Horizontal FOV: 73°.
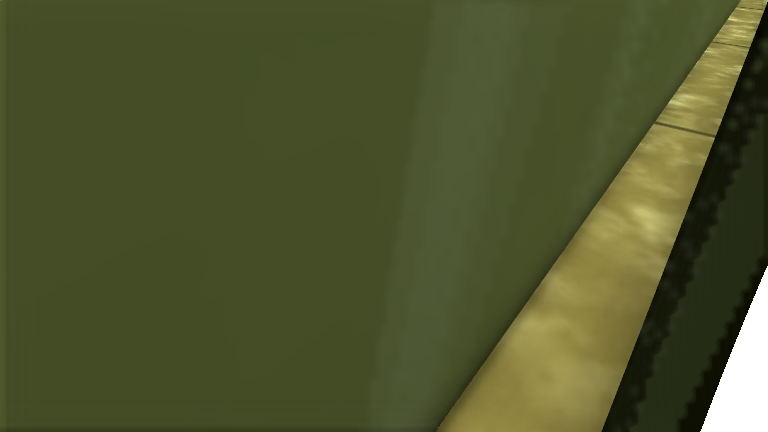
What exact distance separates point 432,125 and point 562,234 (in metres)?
0.227

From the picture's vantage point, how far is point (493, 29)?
0.138m

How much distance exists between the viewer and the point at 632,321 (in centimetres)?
29.5

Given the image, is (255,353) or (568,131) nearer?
(255,353)

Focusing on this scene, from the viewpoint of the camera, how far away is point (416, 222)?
0.455 feet

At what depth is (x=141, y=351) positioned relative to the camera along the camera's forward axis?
0.075m

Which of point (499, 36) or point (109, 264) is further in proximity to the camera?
point (499, 36)

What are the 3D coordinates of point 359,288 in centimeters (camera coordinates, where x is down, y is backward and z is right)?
(1.7, -12.4, -0.6)

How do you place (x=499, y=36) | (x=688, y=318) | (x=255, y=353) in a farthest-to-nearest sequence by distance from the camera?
(x=499, y=36)
(x=255, y=353)
(x=688, y=318)

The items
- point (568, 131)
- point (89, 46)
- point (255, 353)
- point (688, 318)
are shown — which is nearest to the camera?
point (688, 318)

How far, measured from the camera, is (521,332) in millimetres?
284

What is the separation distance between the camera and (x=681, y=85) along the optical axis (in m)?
0.698

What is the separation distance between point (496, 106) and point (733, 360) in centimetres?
21.7

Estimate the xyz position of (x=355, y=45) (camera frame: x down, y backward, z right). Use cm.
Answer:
(-3.0, -9.2, -0.5)

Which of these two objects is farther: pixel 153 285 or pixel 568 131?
pixel 568 131

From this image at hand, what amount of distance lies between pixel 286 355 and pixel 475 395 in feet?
0.534

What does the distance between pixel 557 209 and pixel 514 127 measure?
4.85 inches

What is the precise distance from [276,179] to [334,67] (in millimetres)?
22

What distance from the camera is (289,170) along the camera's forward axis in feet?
0.291

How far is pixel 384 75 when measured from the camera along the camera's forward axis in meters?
0.103

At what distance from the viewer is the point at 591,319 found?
11.61 inches

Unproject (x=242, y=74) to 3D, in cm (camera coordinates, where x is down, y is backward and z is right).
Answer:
(-2.0, -7.3, -2.0)

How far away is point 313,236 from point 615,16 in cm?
21.9
